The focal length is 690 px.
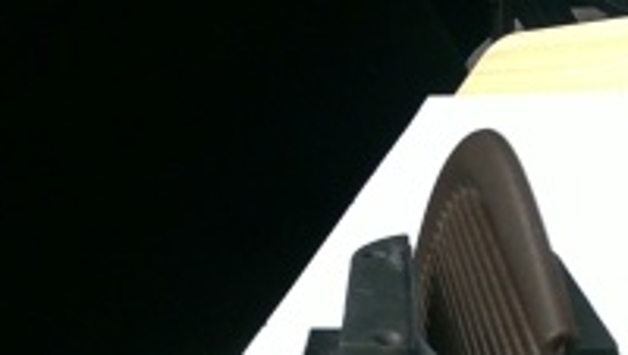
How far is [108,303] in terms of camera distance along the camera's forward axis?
3.967ft

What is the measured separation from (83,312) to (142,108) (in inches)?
14.21

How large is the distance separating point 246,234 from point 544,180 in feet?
3.170

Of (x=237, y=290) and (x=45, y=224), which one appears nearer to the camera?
(x=45, y=224)

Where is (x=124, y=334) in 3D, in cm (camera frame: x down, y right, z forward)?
(27.9, -33.3, 122.8)

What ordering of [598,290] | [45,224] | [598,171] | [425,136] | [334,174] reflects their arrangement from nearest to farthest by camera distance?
[598,290] → [598,171] → [425,136] → [45,224] → [334,174]

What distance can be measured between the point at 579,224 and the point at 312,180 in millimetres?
1054

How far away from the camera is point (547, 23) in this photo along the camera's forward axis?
153.8 centimetres

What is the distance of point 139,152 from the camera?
4.008 ft

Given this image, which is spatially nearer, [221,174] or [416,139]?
[416,139]

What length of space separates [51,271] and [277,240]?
42.2 centimetres

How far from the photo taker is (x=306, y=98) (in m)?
1.398

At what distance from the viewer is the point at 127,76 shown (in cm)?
120.2

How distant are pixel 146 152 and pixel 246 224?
23.6 cm

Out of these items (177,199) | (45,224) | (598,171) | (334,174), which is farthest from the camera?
(334,174)

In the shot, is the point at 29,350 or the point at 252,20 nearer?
the point at 29,350

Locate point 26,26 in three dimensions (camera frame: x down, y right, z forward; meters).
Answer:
(-0.224, -0.430, 1.115)

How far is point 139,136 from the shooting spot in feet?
4.001

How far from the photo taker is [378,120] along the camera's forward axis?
4.925 ft

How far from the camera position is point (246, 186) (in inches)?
52.65

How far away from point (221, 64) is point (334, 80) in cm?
25.2

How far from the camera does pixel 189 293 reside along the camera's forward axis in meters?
1.287

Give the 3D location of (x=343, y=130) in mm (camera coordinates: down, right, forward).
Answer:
(-97, 66, 1455)
